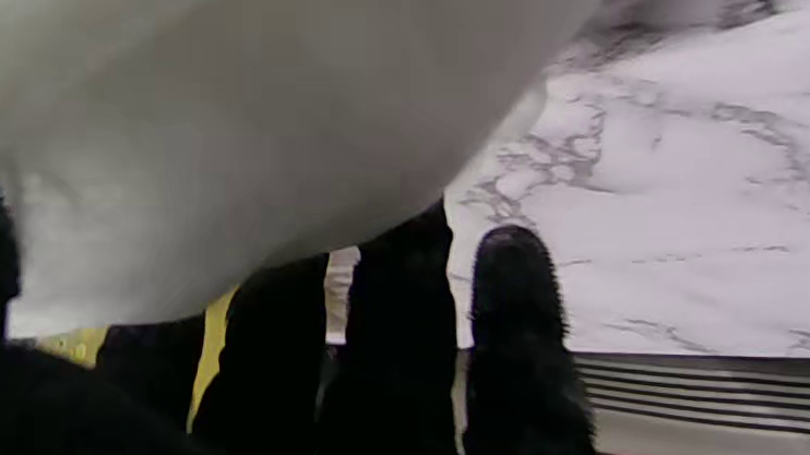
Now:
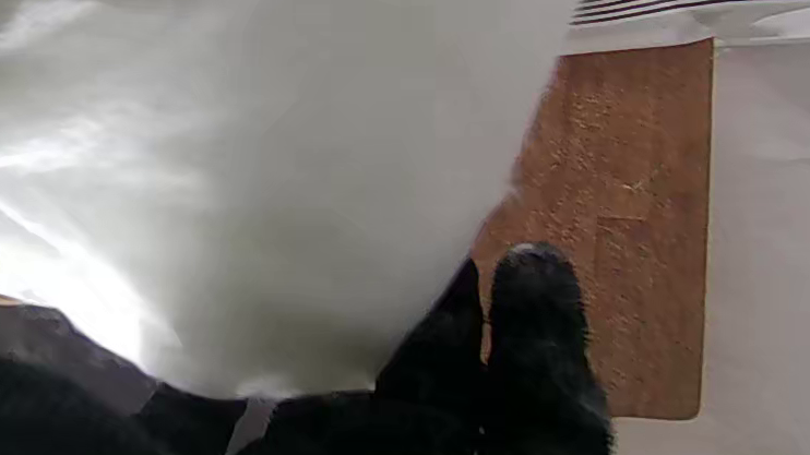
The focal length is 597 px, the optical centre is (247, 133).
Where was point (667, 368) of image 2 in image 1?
out of view
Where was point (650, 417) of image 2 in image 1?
out of view
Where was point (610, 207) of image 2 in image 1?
out of view
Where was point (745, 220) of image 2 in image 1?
out of view
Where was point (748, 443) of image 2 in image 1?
out of view
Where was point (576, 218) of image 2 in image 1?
out of view
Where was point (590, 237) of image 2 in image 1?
out of view
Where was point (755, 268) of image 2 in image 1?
out of view
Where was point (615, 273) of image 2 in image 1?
out of view
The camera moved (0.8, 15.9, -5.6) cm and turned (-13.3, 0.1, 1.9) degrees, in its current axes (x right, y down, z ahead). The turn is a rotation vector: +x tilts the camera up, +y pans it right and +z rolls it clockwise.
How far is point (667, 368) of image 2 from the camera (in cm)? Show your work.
In image 1: out of view, so can't triangulate
Depth ~ 33.7 cm
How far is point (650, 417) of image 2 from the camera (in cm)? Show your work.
In image 1: out of view, so can't triangulate
Depth ~ 33.5 cm
